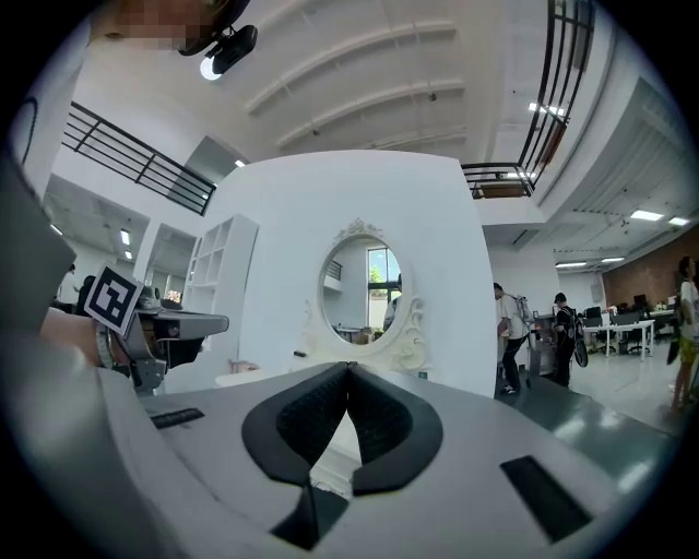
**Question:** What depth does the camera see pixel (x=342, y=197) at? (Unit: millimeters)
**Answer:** 1046 mm

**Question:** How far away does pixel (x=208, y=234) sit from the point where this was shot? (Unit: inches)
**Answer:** 57.8 in

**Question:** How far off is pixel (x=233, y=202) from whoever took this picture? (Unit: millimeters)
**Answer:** 1922 mm

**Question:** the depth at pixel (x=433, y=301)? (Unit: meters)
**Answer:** 0.683 m

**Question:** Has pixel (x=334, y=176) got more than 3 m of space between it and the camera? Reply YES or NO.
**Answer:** NO

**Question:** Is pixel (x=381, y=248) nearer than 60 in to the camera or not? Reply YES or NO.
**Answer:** YES

